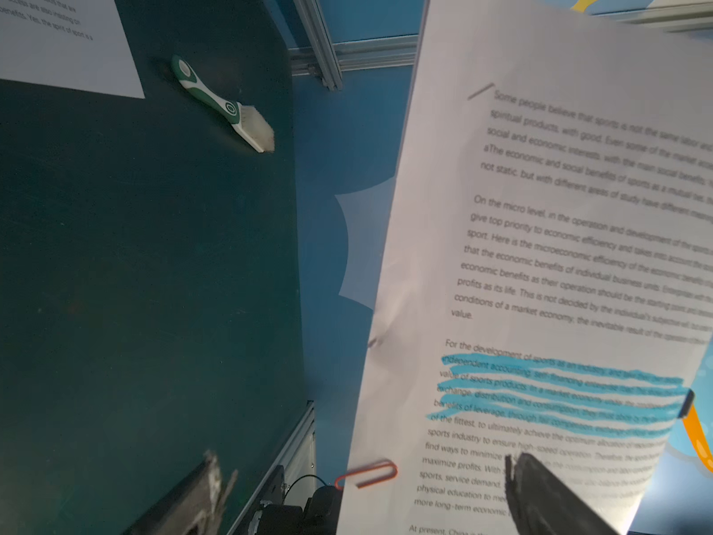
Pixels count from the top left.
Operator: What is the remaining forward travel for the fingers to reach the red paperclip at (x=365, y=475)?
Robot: roughly 1.4 inches
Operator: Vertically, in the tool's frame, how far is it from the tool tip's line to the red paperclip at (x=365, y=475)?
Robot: down 2.3 inches
